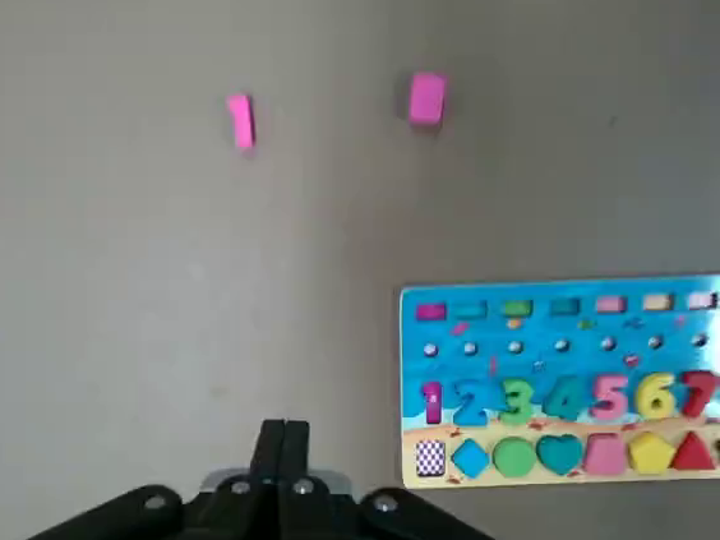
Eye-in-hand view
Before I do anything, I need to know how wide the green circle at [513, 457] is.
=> 3.6 centimeters
